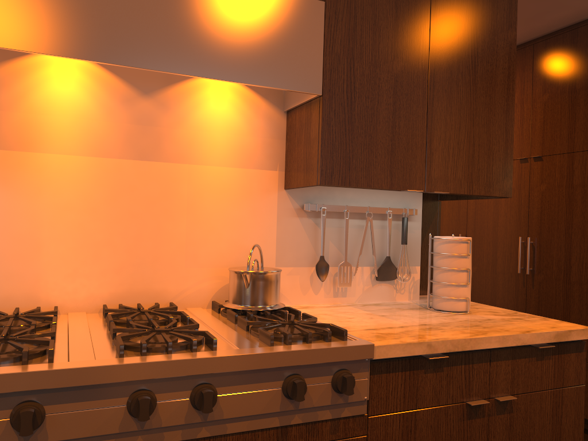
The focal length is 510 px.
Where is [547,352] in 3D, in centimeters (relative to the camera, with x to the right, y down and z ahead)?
(84, 44, 169)

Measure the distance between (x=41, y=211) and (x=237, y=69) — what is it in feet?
2.57

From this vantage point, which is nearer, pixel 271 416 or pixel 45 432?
pixel 45 432

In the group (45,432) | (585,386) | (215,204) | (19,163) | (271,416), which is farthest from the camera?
(585,386)

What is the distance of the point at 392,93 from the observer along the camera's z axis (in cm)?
184

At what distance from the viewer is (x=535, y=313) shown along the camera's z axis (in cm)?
346

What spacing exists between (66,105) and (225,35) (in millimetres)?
582

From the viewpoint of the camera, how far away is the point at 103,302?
5.69ft

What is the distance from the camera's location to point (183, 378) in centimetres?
119

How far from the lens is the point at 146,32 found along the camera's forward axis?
1.49 m

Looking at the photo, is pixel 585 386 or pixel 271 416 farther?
pixel 585 386

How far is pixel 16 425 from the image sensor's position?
1027mm

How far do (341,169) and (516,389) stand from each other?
0.91 metres

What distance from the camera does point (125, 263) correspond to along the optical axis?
5.78 ft

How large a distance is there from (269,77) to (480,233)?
111 inches

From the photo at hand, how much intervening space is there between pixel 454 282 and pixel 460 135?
0.57 metres

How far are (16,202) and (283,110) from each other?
997 millimetres

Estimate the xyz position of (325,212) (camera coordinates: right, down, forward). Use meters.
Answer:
(0.12, -0.03, 2.02)

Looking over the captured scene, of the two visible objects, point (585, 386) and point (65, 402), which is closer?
point (65, 402)

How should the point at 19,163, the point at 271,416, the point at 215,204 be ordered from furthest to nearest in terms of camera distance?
the point at 215,204 → the point at 19,163 → the point at 271,416

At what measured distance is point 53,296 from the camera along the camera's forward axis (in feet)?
5.48

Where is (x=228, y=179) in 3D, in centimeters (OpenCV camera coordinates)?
(-25, -15, 191)

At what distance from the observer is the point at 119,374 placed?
43.7 inches
